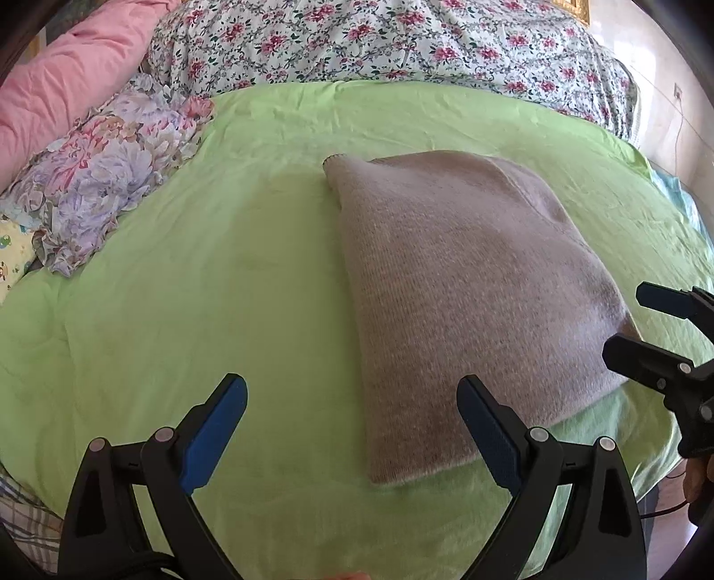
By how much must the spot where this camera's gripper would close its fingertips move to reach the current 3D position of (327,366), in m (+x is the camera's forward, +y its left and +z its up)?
(0.038, 0.015, -0.008)

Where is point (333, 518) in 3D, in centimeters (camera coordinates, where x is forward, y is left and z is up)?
(11.2, 0.9, -11.7)

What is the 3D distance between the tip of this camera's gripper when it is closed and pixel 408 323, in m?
0.038

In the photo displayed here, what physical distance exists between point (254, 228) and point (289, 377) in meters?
0.171

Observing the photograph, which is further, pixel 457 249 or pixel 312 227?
pixel 312 227

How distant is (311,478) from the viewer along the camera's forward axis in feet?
0.414

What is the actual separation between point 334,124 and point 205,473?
1.691 feet

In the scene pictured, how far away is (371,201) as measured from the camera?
195 mm

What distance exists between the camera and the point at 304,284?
21.1cm

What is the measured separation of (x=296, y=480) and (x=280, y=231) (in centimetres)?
21.6

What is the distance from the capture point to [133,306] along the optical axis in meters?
0.209

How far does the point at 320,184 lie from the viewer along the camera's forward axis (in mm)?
311

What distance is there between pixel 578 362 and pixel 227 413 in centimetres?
19.1

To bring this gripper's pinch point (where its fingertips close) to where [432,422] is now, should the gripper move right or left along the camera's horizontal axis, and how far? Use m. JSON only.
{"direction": "right", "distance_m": 0.039}

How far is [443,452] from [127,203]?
0.533m

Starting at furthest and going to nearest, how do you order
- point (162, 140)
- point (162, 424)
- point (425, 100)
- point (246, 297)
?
point (425, 100)
point (162, 140)
point (246, 297)
point (162, 424)

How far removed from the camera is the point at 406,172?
24.5 cm

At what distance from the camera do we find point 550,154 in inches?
14.61

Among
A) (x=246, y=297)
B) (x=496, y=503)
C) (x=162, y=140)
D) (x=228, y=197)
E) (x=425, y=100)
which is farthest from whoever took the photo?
(x=425, y=100)

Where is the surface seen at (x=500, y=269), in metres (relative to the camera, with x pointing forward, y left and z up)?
(0.148, -0.089, 0.017)

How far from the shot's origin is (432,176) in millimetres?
241

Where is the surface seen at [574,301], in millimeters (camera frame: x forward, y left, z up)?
(142, -152, -2)

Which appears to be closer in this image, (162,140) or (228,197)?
(228,197)

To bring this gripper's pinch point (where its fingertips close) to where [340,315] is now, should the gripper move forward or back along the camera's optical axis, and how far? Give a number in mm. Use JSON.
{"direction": "forward", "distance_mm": 62}

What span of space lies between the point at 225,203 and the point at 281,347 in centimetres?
22.6

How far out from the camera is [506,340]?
0.423ft
